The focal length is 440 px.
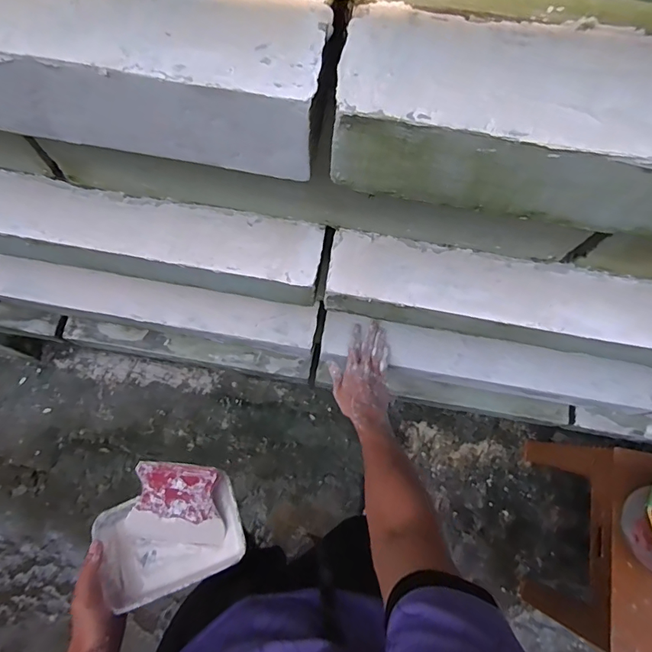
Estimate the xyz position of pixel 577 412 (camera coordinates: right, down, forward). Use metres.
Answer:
(0.593, 0.204, 1.045)

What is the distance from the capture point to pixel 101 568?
50.3 cm

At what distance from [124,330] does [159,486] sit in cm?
61.6

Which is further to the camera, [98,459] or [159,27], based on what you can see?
[98,459]

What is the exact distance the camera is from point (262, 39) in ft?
0.874

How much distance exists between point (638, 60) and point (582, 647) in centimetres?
169.2

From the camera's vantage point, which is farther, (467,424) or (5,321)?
(467,424)

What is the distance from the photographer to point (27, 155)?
53.2cm

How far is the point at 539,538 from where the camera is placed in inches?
56.22

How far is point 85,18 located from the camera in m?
0.267

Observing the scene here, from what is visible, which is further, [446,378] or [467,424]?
[467,424]

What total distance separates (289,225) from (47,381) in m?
1.328

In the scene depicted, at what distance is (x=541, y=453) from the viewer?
1.373 m

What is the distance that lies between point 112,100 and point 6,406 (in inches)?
60.79

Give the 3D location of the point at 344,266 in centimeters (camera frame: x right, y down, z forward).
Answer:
(2.2, -7.2, 53.1)

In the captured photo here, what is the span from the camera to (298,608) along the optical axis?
52.4cm

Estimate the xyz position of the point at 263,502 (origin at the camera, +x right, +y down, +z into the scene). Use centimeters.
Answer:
(-20.1, 57.2, 143.5)

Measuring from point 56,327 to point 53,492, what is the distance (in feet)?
2.167

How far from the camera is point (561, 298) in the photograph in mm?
527

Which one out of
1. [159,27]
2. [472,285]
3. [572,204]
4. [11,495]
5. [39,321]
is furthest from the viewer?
[11,495]

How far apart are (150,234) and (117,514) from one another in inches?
13.57

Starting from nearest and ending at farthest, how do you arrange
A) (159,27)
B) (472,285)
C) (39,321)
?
(159,27)
(472,285)
(39,321)

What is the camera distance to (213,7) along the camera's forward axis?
0.899 ft
